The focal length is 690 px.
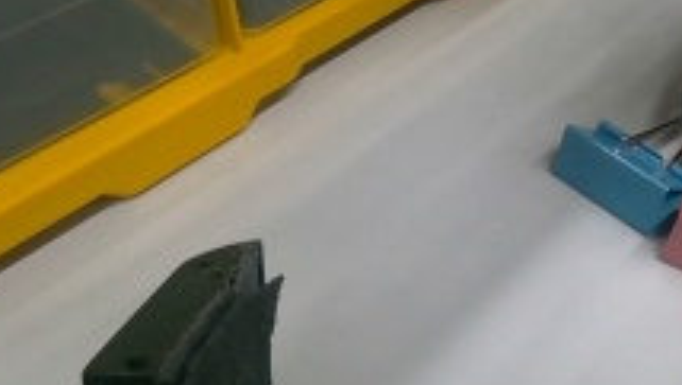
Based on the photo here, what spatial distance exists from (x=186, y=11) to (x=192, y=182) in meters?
0.058

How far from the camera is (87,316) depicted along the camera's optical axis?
8.49 inches

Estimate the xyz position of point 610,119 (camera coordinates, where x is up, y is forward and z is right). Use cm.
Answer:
(2.9, 26.2, 10.5)

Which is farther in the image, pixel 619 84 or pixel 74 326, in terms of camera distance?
pixel 619 84

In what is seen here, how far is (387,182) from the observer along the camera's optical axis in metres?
0.246

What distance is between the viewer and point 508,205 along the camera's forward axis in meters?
0.235

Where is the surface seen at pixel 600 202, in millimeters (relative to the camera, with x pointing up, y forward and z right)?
(-3, 229, 89)

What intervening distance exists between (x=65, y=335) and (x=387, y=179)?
114 mm

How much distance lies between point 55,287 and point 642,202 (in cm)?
18.8

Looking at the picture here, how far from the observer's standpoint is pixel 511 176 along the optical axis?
24.4cm

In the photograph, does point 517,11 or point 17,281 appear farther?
point 517,11

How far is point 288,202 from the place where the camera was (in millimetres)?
242

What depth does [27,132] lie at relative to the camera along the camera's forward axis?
22.3 cm

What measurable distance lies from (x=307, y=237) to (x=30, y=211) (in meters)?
0.083

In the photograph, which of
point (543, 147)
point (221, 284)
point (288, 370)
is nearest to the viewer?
point (221, 284)

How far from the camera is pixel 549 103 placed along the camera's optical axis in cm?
27.0

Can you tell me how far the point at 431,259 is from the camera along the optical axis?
0.221 m

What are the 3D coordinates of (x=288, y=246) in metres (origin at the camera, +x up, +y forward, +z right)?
(-0.018, 0.229, -0.016)

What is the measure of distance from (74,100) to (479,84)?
148 millimetres

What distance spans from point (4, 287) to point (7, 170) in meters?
0.036

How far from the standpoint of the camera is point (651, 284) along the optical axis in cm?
20.7

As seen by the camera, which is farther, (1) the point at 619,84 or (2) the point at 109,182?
(1) the point at 619,84

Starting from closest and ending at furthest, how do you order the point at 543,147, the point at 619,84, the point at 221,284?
1. the point at 221,284
2. the point at 543,147
3. the point at 619,84
